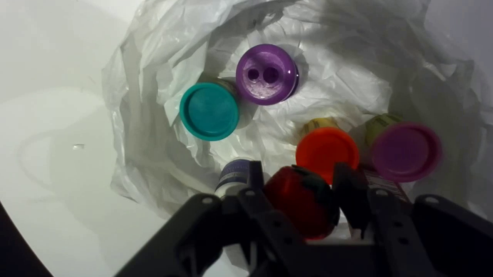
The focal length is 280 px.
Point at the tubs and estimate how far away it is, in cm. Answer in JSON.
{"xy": [210, 112], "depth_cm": 23.8}
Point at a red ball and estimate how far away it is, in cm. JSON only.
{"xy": [292, 204], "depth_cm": 14.4}
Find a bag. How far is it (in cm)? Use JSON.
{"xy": [339, 72], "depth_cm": 24.9}
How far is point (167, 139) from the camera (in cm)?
28.1
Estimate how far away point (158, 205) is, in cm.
23.2
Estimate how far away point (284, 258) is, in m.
0.078
